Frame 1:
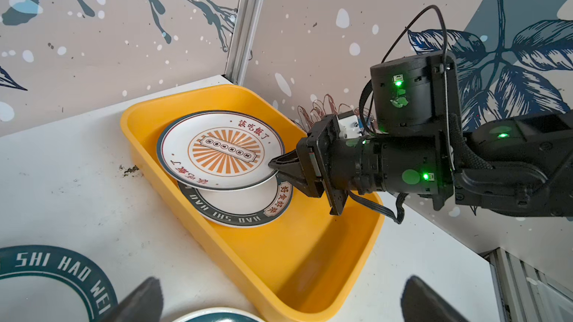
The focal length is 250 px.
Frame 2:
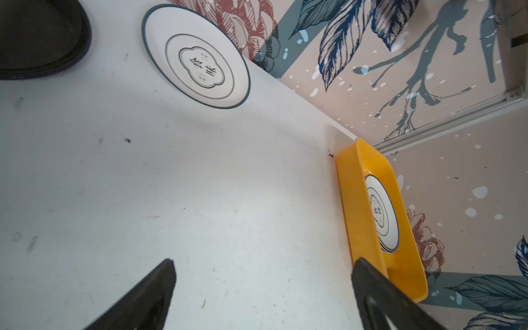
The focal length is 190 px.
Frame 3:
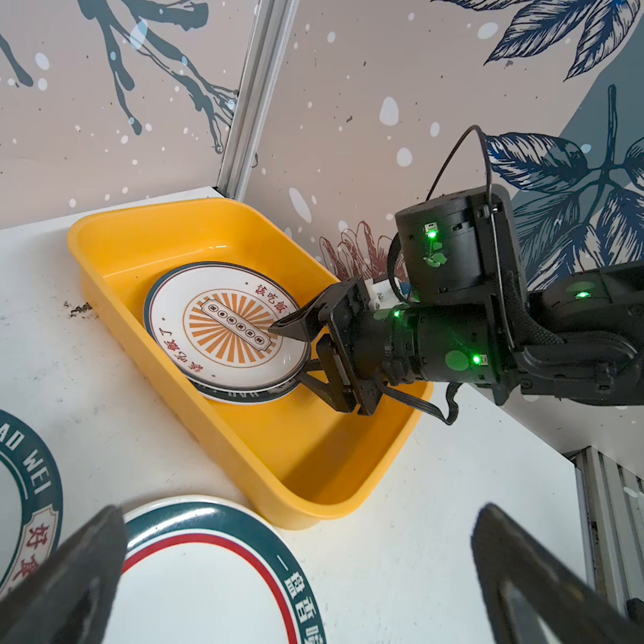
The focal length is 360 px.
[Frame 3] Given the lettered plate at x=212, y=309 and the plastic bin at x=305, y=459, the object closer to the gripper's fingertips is the plastic bin.
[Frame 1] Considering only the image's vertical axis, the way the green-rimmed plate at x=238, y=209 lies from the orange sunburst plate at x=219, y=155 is down.
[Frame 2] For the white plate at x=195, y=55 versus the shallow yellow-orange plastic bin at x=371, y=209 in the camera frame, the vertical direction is up.
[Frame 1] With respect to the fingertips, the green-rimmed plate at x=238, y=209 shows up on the left side of the frame.
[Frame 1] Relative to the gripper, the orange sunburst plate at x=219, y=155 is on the left.
